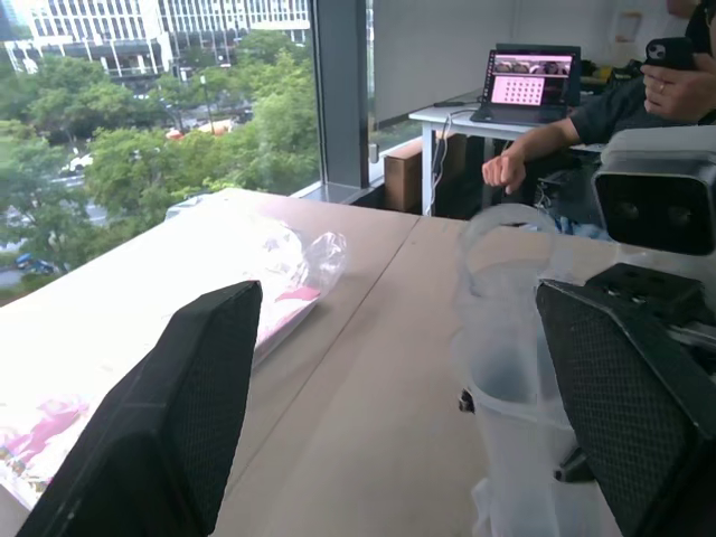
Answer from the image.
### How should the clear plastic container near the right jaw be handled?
Grip it gently and keep it upright, since it looks like thin plastic that could flex or tip.

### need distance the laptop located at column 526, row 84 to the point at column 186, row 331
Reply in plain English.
Approximately 1595 millimetres.

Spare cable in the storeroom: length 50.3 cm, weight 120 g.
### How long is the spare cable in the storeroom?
The spare cable is 50.3 cm long.

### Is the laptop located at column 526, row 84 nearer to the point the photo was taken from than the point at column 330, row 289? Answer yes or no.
no

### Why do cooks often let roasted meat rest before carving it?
Resting helps the meat hold on to its juices when it is cut.

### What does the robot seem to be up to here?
Possibly handling a translucent plastic container

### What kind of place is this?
It looks like an indoor workspace with a large table beside a window.

